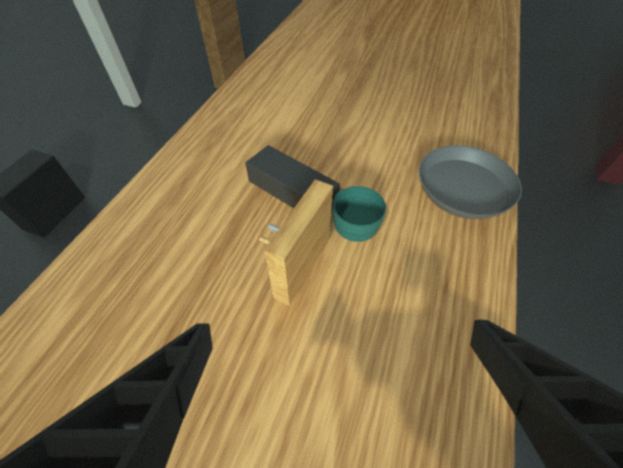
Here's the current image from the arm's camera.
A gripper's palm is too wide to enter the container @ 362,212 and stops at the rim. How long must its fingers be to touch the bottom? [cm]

3.3

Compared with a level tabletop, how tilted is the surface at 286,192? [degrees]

89

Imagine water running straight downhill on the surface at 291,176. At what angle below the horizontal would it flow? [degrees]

0

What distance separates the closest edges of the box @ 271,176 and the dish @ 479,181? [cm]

10.9

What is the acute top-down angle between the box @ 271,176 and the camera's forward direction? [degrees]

52

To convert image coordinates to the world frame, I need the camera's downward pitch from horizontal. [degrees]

53

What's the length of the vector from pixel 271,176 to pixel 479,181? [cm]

28.5

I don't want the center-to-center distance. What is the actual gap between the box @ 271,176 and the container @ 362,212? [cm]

0.7

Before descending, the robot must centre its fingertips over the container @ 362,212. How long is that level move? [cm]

22.7

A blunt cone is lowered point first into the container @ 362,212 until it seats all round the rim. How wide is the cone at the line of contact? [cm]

6.1

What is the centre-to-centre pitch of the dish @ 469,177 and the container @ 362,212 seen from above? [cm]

16.3

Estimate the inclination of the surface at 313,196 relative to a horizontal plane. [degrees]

0

